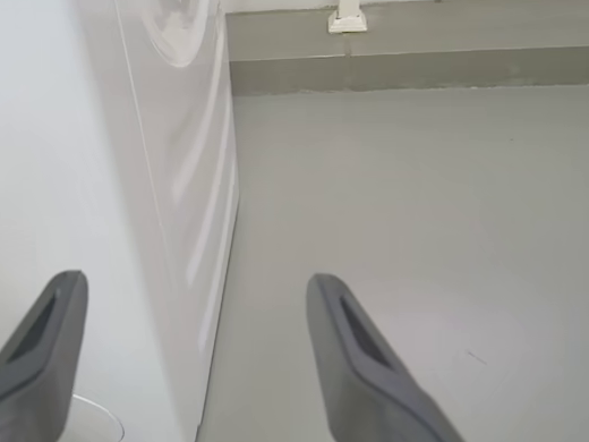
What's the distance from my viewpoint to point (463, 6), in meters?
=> Approximately 1.088 meters.
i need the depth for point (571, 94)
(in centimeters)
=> 96.7 centimeters from the camera.
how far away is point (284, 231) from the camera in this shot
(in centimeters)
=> Estimated at 72.3 centimeters.
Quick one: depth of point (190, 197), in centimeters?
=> About 45.7 centimeters.
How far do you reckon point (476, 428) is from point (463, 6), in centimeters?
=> Straight line: 80.9 centimeters.
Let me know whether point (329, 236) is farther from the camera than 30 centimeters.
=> yep
